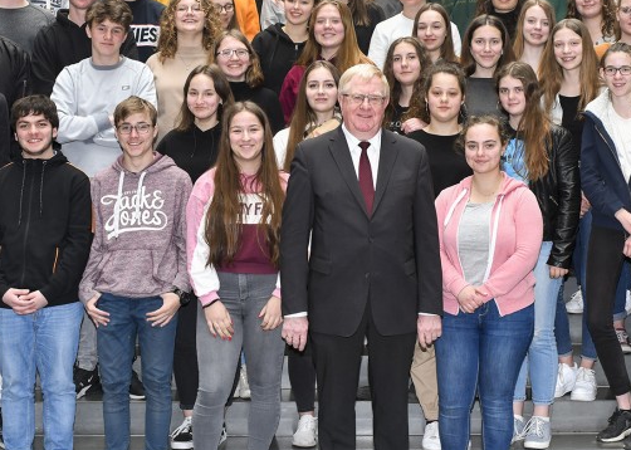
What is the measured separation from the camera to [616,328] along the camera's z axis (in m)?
6.96

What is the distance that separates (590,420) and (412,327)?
4.71 ft

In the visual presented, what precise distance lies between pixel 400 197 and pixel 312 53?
144cm

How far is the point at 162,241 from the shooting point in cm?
585

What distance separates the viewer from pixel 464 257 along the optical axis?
5.71 m

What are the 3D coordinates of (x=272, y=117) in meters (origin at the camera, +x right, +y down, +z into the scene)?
(-0.22, -0.55, 6.68)

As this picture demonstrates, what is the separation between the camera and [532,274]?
5753 mm

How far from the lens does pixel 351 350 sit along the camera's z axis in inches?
218

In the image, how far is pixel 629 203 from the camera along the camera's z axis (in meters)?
6.17

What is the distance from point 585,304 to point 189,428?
1973mm

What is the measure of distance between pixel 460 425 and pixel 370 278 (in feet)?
2.59

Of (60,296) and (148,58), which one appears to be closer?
(60,296)

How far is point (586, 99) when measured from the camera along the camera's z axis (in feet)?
21.3

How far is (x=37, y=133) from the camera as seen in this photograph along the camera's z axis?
5799mm

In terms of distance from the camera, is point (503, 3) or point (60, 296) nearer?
point (60, 296)

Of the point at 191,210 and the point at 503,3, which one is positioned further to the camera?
the point at 503,3

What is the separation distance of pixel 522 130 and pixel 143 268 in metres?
1.90

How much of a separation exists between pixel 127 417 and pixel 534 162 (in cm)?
221

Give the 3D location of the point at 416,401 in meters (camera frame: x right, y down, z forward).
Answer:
(0.51, 0.88, 6.60)

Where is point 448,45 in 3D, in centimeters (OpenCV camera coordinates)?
(68, -92, 676)

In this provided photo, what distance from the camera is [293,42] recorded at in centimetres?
712
